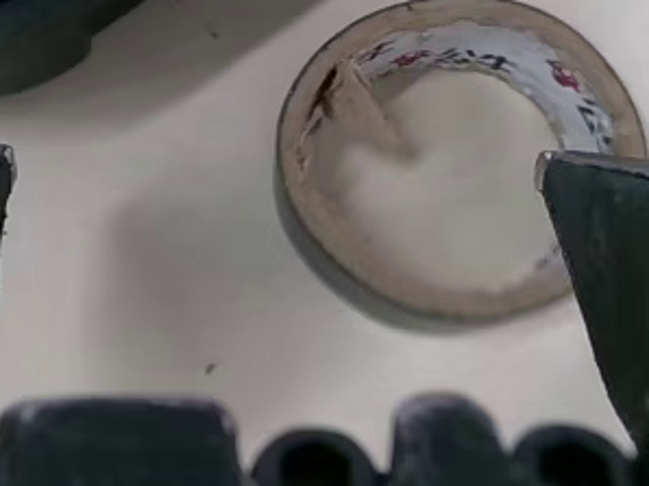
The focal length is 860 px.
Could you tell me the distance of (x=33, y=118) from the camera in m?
0.127

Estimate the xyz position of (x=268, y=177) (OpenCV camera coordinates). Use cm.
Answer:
(-0.8, -1.0, 13.0)

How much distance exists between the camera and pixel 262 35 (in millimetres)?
133

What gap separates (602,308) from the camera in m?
0.099

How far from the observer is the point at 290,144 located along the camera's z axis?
128 millimetres

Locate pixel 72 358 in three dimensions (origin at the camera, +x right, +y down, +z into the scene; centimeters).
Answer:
(-3.6, 1.6, 12.3)

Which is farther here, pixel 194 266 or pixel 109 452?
pixel 194 266

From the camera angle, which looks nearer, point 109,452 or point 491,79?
point 109,452

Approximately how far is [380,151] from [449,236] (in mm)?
17

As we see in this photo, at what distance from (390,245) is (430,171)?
0.014 m

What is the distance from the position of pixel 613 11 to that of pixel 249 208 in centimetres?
6.5

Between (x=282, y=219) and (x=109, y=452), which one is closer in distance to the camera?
(x=109, y=452)

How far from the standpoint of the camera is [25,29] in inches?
4.26

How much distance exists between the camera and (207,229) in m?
0.127

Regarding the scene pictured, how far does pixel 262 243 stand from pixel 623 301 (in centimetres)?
5.4

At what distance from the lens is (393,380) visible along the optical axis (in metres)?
0.128

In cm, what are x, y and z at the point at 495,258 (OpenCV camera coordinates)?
(2.5, 0.2, 13.3)

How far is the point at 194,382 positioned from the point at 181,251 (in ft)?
0.062

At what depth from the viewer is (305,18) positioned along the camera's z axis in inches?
5.27

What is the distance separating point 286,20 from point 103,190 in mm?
39

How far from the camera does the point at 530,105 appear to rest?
142mm
